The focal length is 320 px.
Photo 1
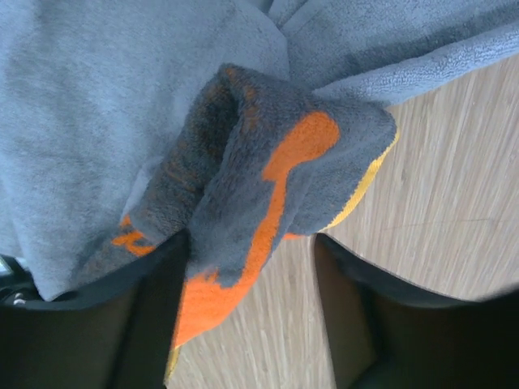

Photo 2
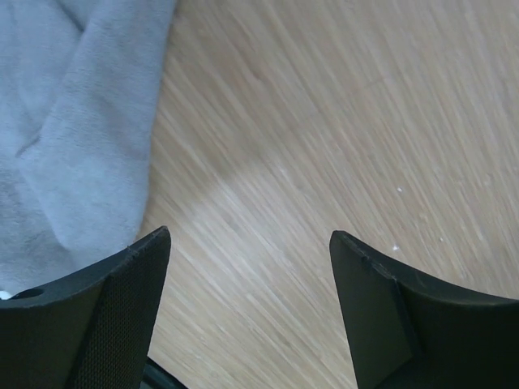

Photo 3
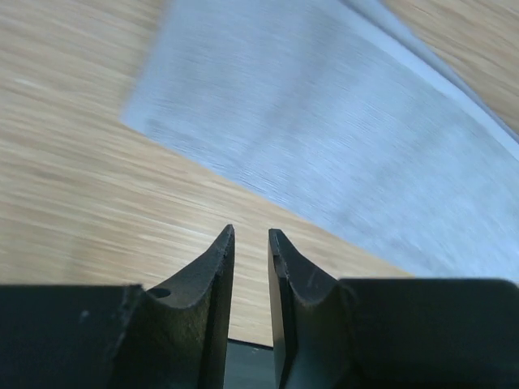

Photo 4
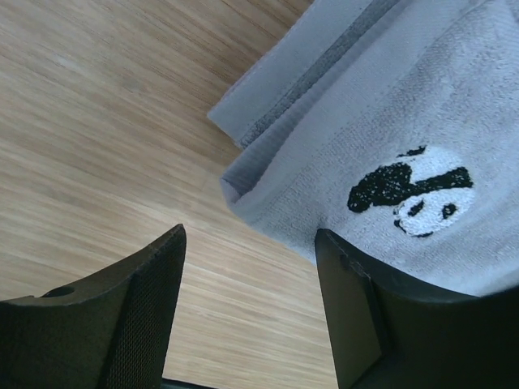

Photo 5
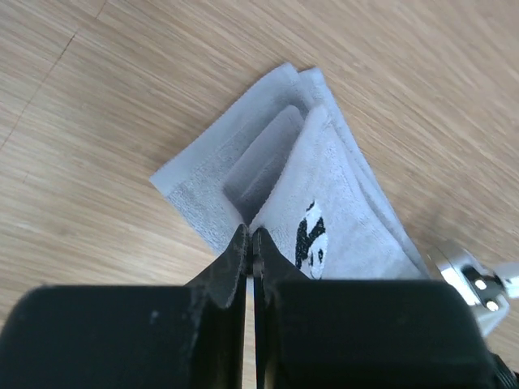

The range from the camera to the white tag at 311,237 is 224 mm.
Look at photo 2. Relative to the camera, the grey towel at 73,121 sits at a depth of 193 mm.
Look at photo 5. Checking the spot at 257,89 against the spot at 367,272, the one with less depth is the spot at 257,89.
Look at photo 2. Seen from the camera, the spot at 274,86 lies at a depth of 255 mm.
